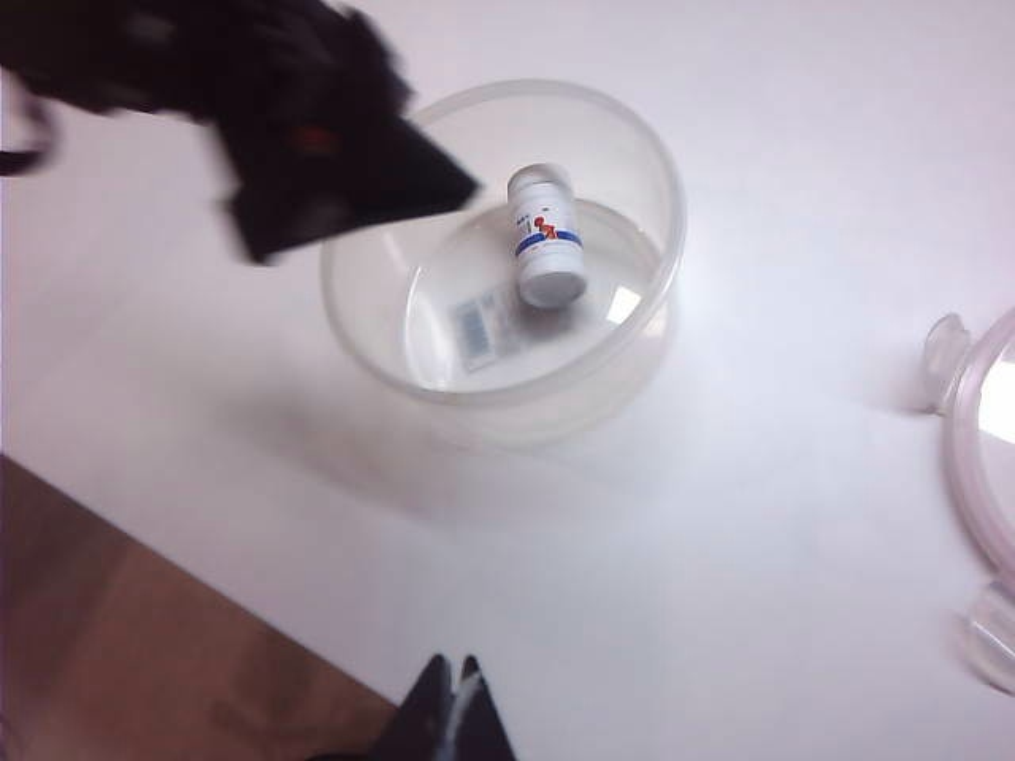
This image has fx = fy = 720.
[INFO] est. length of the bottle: 7.0 centimeters
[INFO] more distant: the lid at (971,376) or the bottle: the bottle
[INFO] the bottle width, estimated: 2.7 centimeters
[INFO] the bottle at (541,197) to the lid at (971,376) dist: 19.6 centimeters
